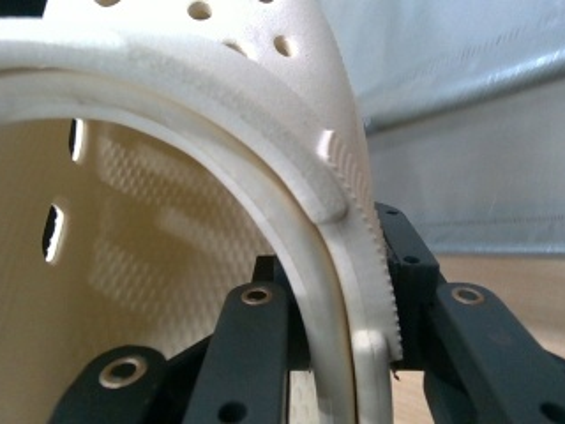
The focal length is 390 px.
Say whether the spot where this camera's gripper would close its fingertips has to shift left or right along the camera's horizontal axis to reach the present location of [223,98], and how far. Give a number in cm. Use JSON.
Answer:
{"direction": "left", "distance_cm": 2.5}

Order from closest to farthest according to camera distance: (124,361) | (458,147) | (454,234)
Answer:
(124,361) → (454,234) → (458,147)

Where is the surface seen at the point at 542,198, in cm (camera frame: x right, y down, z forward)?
(19.8, -1.0, 28.0)

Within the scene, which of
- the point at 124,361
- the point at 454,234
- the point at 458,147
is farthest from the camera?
the point at 458,147

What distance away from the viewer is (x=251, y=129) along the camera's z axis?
62 mm

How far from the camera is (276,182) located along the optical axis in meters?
0.066

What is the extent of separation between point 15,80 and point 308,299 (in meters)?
0.061

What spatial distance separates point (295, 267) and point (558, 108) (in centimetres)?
32.5

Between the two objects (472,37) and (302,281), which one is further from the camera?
(472,37)

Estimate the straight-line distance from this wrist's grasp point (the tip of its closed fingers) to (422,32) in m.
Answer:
0.415

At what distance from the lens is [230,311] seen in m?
0.070

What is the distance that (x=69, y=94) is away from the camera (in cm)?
6.5

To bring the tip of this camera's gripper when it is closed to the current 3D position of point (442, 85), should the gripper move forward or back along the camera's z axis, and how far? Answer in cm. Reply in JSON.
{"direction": "forward", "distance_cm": 29.3}

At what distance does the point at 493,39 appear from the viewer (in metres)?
0.365

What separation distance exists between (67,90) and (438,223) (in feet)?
1.122

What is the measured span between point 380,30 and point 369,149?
0.157 meters

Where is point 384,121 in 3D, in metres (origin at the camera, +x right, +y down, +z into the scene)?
(0.126, -0.113, 0.468)

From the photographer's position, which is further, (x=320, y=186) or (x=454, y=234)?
(x=454, y=234)

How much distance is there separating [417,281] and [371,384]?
0.021 m

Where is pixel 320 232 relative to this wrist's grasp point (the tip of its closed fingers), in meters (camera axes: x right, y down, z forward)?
(-0.009, -0.003, -0.044)

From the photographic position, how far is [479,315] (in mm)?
65

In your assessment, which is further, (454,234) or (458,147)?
(458,147)

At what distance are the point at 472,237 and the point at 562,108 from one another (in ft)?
0.404

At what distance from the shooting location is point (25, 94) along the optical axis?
6.6cm

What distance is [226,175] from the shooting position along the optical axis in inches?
2.63

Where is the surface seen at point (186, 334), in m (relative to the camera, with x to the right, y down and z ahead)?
(-0.038, 0.049, 0.156)

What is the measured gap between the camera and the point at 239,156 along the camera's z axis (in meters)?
0.066
